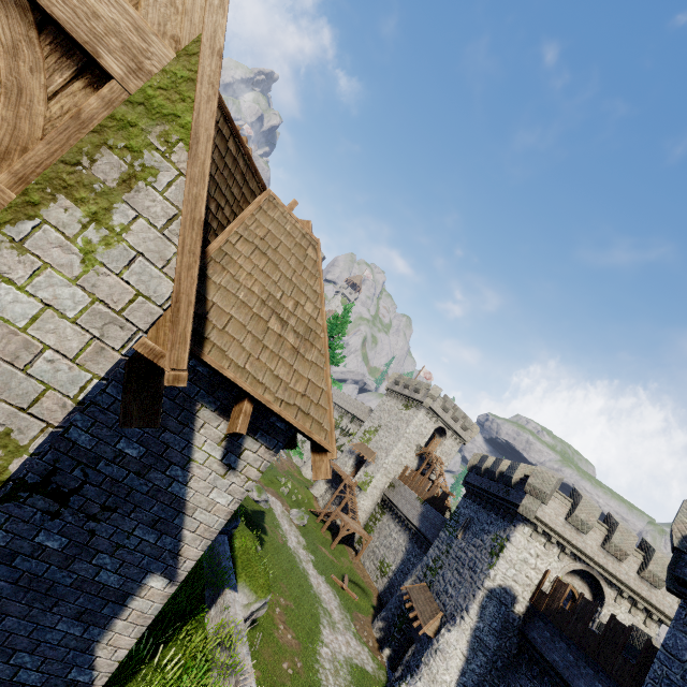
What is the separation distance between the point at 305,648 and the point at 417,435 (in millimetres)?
30521

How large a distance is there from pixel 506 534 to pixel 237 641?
19131mm

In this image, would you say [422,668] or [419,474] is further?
[419,474]

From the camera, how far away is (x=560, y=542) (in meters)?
21.3

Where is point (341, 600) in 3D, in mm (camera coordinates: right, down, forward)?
(-136, 21658, 28938)

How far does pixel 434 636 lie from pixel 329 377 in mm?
24549

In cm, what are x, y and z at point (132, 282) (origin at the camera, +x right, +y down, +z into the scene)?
(-132, -38, 214)

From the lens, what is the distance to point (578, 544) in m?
21.2

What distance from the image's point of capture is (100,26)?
6.40ft

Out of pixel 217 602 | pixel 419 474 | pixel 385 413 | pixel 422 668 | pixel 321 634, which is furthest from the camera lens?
pixel 385 413

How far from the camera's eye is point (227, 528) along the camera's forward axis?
12.4 meters

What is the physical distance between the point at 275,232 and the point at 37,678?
7584 mm

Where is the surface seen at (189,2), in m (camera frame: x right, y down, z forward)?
(-0.96, -2.12, 2.13)

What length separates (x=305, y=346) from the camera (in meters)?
6.10

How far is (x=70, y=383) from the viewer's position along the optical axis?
2064mm

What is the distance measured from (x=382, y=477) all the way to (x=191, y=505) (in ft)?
144

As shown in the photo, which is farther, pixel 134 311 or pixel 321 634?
pixel 321 634

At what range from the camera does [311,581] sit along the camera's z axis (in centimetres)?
2833

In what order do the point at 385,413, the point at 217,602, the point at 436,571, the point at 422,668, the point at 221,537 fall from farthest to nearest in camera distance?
the point at 385,413 > the point at 436,571 > the point at 422,668 > the point at 221,537 > the point at 217,602

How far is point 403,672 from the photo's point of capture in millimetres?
22453

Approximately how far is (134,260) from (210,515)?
15.7ft

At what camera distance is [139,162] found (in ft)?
6.86

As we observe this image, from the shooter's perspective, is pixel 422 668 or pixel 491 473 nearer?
pixel 422 668
